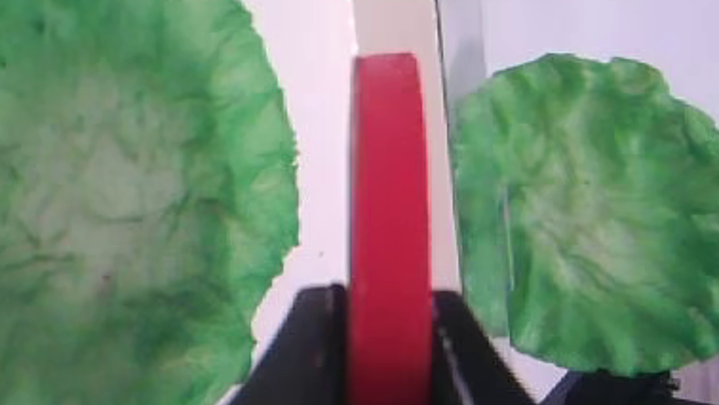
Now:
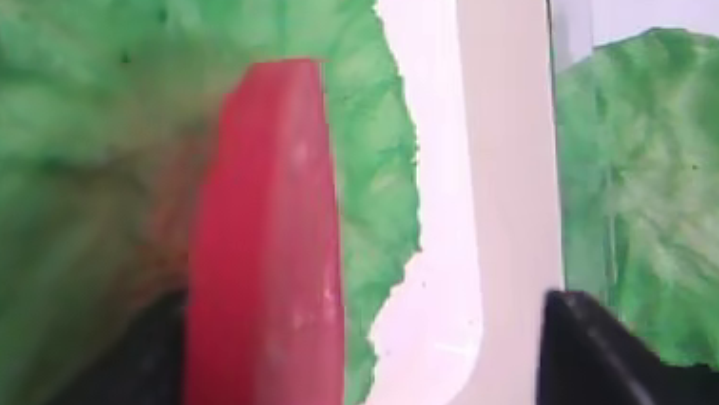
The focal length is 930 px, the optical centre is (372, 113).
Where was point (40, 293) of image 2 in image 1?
out of view
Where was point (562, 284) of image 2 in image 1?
[455, 288]
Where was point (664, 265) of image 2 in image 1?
[564, 275]
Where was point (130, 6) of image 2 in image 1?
[7, 16]
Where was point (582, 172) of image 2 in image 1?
[485, 187]
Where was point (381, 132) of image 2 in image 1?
[262, 137]
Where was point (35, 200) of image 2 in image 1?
out of view
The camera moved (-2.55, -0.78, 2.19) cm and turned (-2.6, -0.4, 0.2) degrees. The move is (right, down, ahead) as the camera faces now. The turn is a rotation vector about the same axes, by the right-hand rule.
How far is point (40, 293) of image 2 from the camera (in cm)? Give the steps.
Match in image 1: out of view, so can't triangulate
Depth: about 13.0 cm
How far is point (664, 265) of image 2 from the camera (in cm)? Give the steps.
Match in image 1: (564, 275)
Lens distortion: small
Without the rotation = (564, 275) rotated by (2.6, 0.4, -0.2) degrees = (570, 231)
Shift in x = 570 - 664 = -94 px
Pixels from centre = 570 - 372 = 198 px
Depth = (focal length * move right - pixels from centre * move ahead) / shift = (930 * (-2.55) - 198 * 2.19) / (-94) = (-2371.5 - 433.62) / (-94) = -2805.12 / (-94) = 29.8 cm
